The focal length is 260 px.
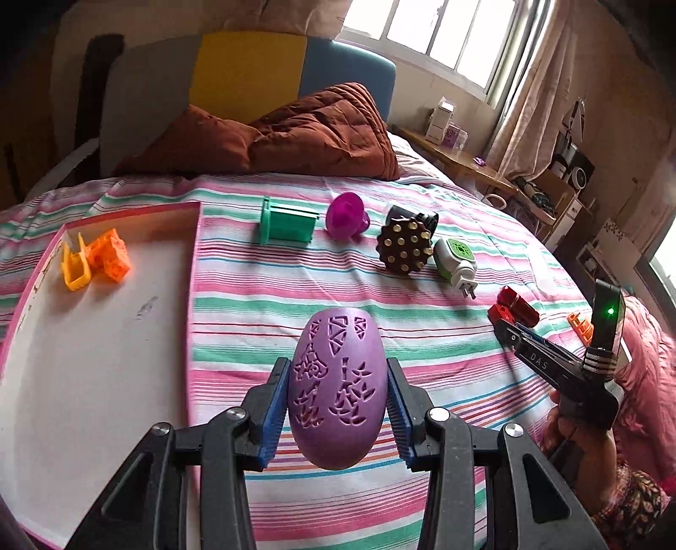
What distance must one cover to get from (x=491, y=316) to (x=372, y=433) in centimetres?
26.2

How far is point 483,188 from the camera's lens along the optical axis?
3.204ft

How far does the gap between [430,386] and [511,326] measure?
134 mm

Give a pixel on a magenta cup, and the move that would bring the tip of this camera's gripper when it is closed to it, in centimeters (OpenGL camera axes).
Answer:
(346, 215), offset (1.3, 12.9, -16.5)

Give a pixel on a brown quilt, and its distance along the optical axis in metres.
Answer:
(296, 135), 0.364 metres

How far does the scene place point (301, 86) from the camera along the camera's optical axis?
0.682 meters

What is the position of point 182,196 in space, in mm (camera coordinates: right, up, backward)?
(-206, 133, -286)

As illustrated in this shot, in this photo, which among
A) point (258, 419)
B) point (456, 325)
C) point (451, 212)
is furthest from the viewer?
point (451, 212)

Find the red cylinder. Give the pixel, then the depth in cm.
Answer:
[518,307], 28.8 cm

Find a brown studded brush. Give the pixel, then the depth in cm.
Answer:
[405,249], 27.6 cm

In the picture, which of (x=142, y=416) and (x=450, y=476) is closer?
(x=450, y=476)

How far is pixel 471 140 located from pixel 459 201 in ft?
4.087

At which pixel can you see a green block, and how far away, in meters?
[287, 222], 0.257 meters

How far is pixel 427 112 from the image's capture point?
112.7cm

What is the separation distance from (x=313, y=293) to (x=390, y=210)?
6.70 inches

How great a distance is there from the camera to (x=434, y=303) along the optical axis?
27.1 cm

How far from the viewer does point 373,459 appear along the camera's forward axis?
14.1cm

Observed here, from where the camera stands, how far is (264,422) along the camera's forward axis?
71 mm

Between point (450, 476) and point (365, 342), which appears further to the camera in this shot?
point (365, 342)

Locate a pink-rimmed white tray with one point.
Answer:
[85, 360]

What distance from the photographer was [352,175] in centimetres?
44.5

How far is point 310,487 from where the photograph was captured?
0.121 m

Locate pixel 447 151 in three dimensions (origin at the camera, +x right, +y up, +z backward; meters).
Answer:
(0.506, 0.655, -0.967)
